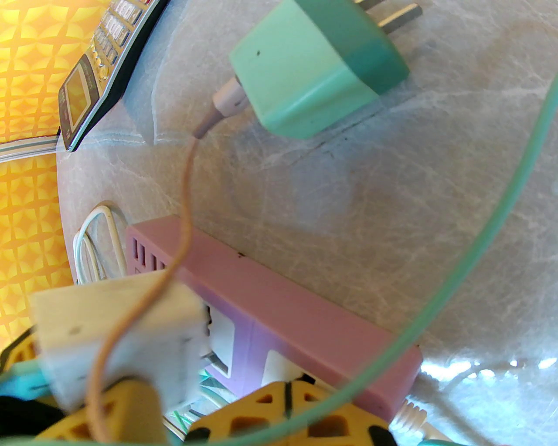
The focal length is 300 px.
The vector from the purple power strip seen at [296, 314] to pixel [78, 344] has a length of 0.072 m.
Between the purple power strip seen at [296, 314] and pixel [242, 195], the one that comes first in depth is the purple power strip seen at [296, 314].
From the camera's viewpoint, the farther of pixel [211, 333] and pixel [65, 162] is pixel [65, 162].
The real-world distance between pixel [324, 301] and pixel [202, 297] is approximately 0.047 m.
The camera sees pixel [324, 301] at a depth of 0.112 m.
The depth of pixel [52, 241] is 0.502 m.
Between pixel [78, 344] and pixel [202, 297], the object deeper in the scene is pixel [202, 297].
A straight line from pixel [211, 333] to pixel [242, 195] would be 0.062 m long.
